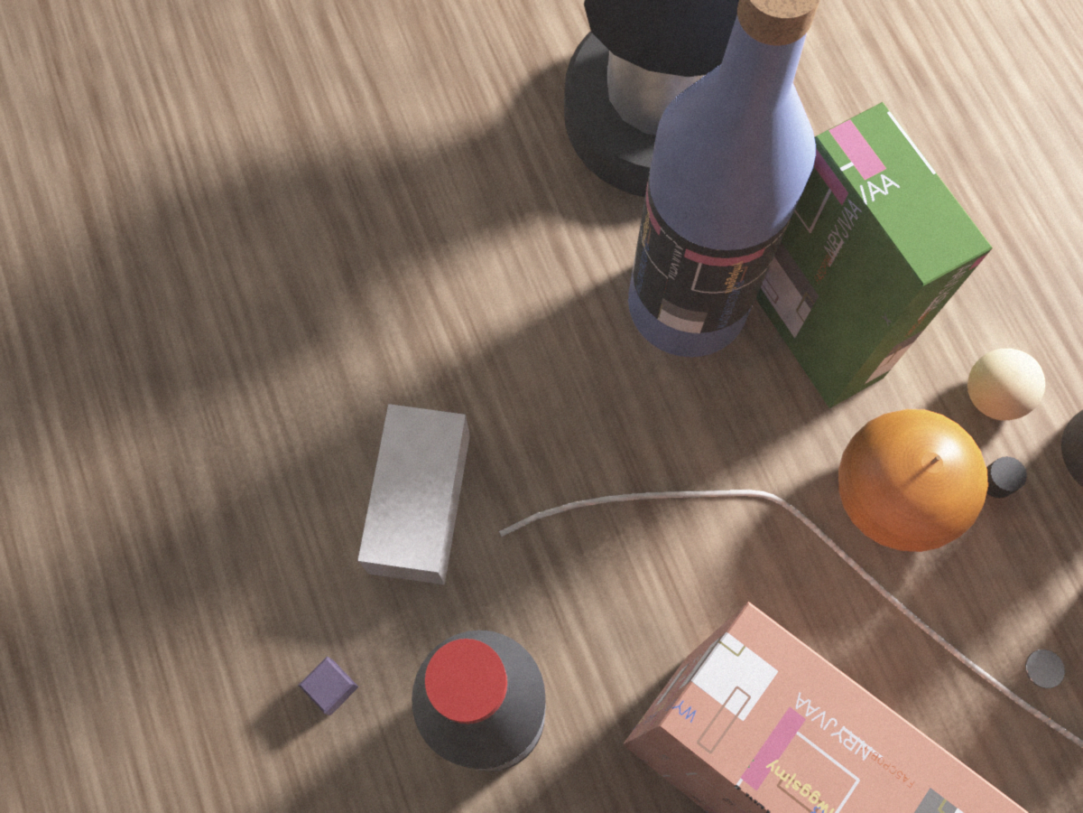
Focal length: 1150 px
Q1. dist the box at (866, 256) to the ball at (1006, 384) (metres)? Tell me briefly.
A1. Approximately 0.160 meters.

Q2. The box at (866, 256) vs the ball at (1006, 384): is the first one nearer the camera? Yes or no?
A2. Yes.

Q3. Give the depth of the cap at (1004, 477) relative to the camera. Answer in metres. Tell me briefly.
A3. 0.671 meters from the camera.

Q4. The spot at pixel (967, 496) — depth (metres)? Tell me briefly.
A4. It's about 0.617 meters away.

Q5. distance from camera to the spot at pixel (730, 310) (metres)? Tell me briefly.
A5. Estimated at 0.650 meters.

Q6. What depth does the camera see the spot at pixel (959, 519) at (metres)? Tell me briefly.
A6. Somewhere near 0.620 meters.

